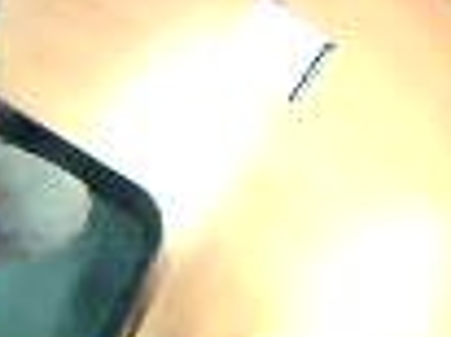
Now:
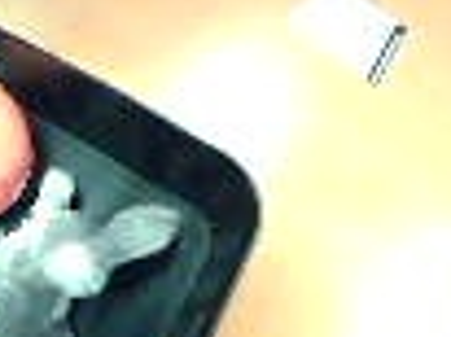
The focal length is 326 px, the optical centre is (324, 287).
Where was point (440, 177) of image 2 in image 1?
[357, 182]
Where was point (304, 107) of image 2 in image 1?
[231, 124]
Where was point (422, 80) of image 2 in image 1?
[348, 94]
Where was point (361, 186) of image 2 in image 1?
[279, 192]
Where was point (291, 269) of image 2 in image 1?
[214, 262]
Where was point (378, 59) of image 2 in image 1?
[305, 72]
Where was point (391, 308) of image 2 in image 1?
[304, 297]
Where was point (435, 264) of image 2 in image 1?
[348, 260]
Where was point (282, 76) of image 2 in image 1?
[214, 97]
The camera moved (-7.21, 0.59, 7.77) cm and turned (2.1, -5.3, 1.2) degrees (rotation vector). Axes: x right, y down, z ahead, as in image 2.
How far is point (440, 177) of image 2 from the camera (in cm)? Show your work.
Same point in image 1: (357, 182)
Lens distortion: too large to triangulate
Estimated depth ~ 46.3 cm
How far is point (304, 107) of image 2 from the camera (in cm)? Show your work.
Same point in image 1: (231, 124)
Lens distortion: too large to triangulate
Estimated depth ~ 36.9 cm
